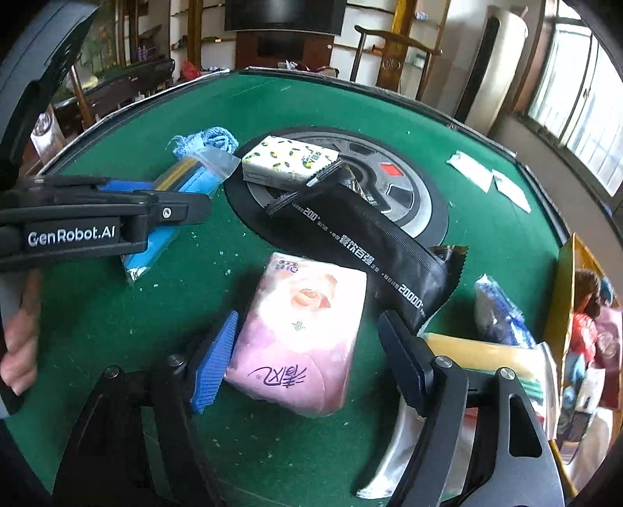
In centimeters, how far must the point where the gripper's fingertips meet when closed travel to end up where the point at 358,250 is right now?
4.9

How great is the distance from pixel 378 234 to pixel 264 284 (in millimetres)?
74

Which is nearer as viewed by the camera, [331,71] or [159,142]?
[159,142]

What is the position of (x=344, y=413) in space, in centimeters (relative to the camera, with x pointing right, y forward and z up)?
(1.8, 10.1, -8.0)

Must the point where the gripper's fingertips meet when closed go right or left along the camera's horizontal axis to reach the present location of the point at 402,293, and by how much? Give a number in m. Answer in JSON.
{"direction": "right", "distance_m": 0.051}

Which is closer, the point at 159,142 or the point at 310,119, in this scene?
the point at 159,142

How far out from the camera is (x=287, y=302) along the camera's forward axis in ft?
0.348

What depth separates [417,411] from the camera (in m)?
0.063

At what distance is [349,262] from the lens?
0.464 feet

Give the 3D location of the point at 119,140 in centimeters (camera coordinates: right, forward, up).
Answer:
(-27.8, 24.2, 16.9)

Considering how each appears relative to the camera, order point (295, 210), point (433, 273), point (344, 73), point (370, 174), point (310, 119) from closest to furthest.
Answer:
point (433, 273) → point (295, 210) → point (370, 174) → point (310, 119) → point (344, 73)

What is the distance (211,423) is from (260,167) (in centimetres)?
17.6

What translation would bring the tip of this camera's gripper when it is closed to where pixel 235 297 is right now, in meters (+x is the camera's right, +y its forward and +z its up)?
(-0.043, 0.004, 0.012)

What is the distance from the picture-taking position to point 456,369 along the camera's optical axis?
64mm

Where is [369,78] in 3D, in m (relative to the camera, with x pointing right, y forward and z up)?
(0.563, 1.718, 1.606)

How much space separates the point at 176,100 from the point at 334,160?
38.4 cm

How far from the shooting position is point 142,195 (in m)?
0.081

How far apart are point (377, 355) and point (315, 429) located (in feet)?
0.173

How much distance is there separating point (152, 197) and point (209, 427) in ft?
0.364

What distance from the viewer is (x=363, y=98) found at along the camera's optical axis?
434mm

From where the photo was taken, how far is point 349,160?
9.39 inches

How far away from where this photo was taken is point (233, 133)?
25.5 centimetres

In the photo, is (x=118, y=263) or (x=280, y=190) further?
(x=280, y=190)

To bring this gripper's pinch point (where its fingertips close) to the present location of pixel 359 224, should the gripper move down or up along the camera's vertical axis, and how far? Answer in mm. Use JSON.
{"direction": "up", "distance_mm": 55}

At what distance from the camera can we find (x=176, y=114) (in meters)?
0.294

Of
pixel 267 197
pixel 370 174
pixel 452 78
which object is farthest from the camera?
pixel 452 78

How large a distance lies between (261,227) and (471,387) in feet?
0.506
